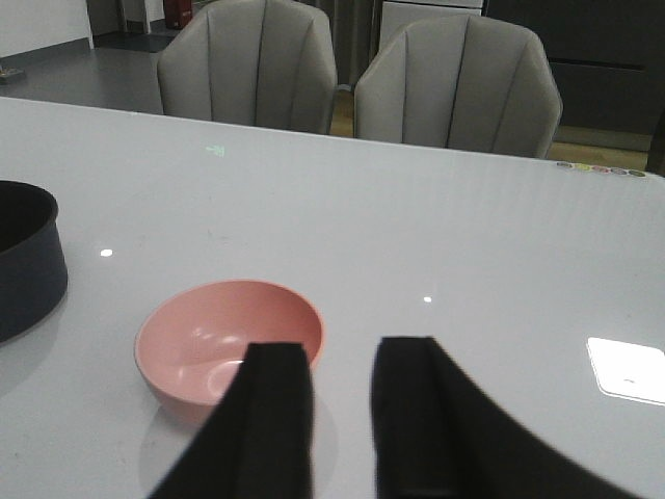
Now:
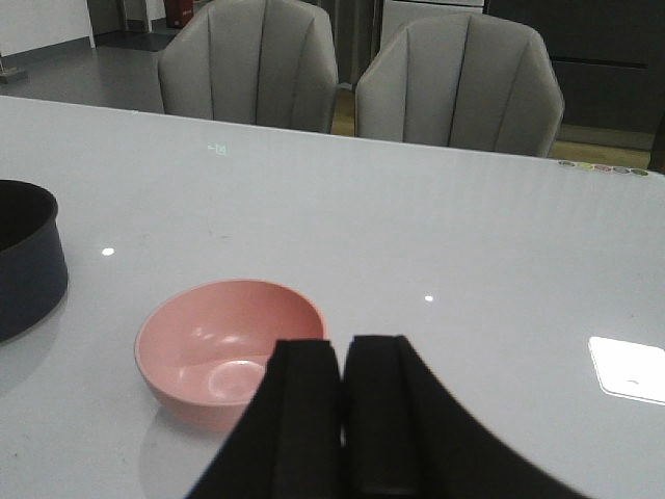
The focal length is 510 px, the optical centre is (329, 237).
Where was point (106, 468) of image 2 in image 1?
[106, 467]
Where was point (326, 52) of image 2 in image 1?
[325, 53]
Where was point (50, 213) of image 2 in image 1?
[50, 214]
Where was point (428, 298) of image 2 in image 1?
[427, 300]
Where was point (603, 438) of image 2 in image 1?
[600, 437]
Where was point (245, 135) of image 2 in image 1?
[244, 136]
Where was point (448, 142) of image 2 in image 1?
[446, 144]
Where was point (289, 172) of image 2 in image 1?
[288, 173]
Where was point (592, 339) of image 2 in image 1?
[591, 340]
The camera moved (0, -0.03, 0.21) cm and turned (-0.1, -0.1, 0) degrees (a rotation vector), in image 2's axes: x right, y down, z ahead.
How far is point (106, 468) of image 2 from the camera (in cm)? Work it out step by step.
Match in image 1: (106, 467)
Lens distortion: small
Corrected for the turn = (106, 467) rotated by (0.1, 0.1, 0) degrees = (107, 466)
Disparity in y = 466 − 468 = -2 px, too small to triangulate
Depth by eye ≈ 34.2 cm
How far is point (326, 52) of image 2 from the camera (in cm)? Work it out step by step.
Match in image 1: (325, 53)
Lens distortion: small
Corrected for the turn = (325, 53) rotated by (0.1, 0.1, 0) degrees = (326, 52)
Disparity in x = 326 − 326 = 0 px, too small to triangulate
Depth by eye ≈ 127.9 cm
